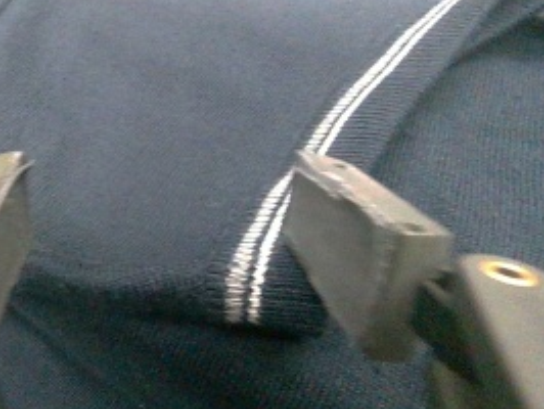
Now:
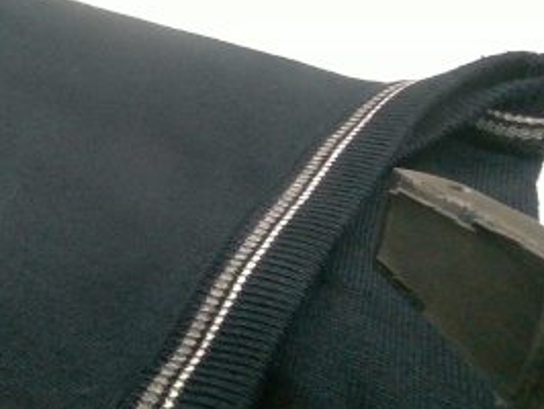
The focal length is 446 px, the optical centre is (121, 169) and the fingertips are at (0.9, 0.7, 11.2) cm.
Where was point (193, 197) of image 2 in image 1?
[287, 77]
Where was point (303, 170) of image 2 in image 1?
[385, 54]
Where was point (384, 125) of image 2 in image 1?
[457, 16]
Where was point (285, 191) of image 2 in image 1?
[370, 67]
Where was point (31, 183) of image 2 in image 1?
[145, 72]
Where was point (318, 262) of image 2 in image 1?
[403, 113]
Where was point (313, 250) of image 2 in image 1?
[399, 105]
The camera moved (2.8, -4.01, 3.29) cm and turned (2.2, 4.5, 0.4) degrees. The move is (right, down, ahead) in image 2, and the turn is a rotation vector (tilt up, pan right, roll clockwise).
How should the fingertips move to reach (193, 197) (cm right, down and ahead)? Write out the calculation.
Same point in image 1: (287, 77)
Lens distortion: small
Corrected for the turn = (287, 77) rotated by (-2.2, -4.5, -0.4) degrees = (247, 96)
Shift in y = 96 - 197 = -101 px
Pixels from centre = 96 - 169 = -73 px
Depth = (focal length * move down - pixels from centre * move ahead) / shift = (446 * (-4.01) - (-73) * 3.29) / (-101) = (-1788.46 - (-240.17)) / (-101) = -1548.29 / (-101) = 15.3 cm
Right of the camera = (x - centre x) * depth / focal length = (193 - 121) * 15.3 / 446 = 2.5 cm
Down from the camera = (y - centre y) * depth / focal length = (197 - 169) * 15.3 / 446 = 1.0 cm
Offset = (right, down, depth) - fingertips = (2.5, 1.0, 15.3) - (0.9, 0.7, 11.2) = (1.6, 0.3, 4.1) cm
Between the fingers? no
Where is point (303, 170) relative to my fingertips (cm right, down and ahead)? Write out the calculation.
Same point in image 1: (385, 54)
Lens distortion: small
Corrected for the turn = (385, 54) rotated by (-2.2, -4.5, -0.4) degrees = (337, 75)
Shift in y = 75 - 170 = -95 px
Pixels from centre = 75 - 169 = -94 px
Depth = (focal length * move down - pixels from centre * move ahead) / shift = (446 * (-4.01) - (-94) * 3.29) / (-95) = (-1788.46 - (-309.26)) / (-95) = -1479.2 / (-95) = 15.6 cm
Right of the camera = (x - centre x) * depth / focal length = (303 - 121) * 15.6 / 446 = 6.4 cm
Down from the camera = (y - centre y) * depth / focal length = (170 - 169) * 15.6 / 446 = 0.0 cm
Offset = (right, down, depth) - fingertips = (6.4, 0.0, 15.6) - (0.9, 0.7, 11.2) = (5.5, -0.7, 4.4) cm
Between the fingers? no
